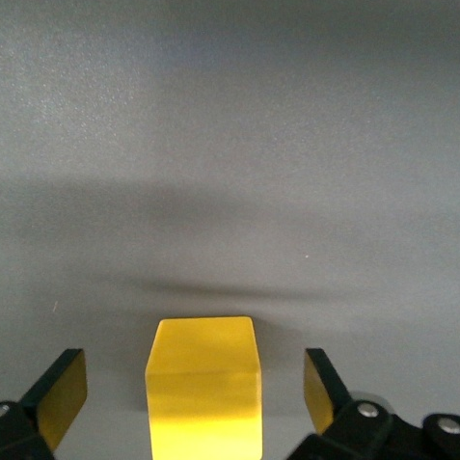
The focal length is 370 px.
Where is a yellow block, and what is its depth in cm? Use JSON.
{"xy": [203, 365], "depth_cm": 15.9}
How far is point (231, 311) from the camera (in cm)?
20.5
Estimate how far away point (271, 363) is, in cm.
21.1
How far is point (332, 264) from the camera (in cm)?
19.9
